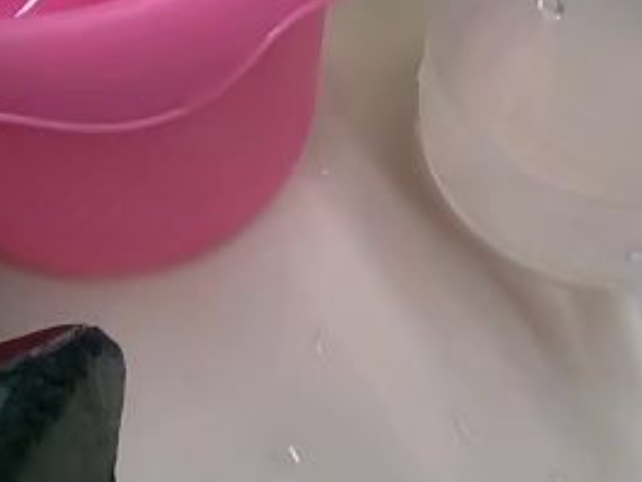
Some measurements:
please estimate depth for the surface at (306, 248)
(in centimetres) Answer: 19.2
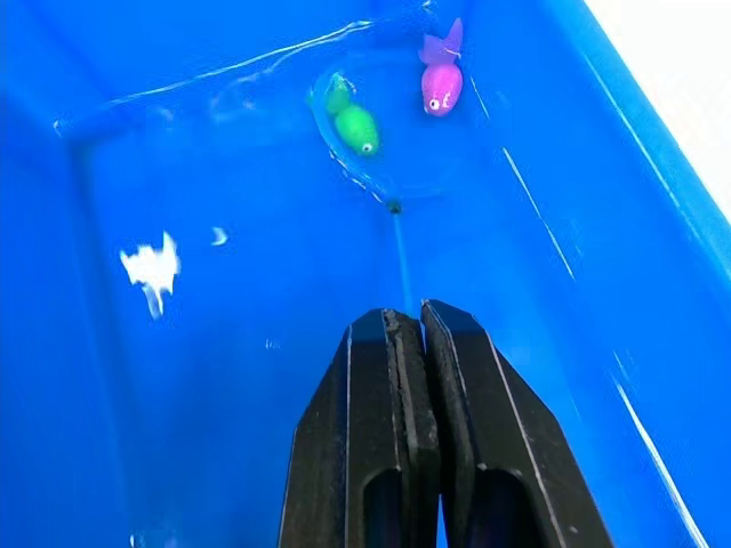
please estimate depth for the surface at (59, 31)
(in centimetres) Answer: 14.7
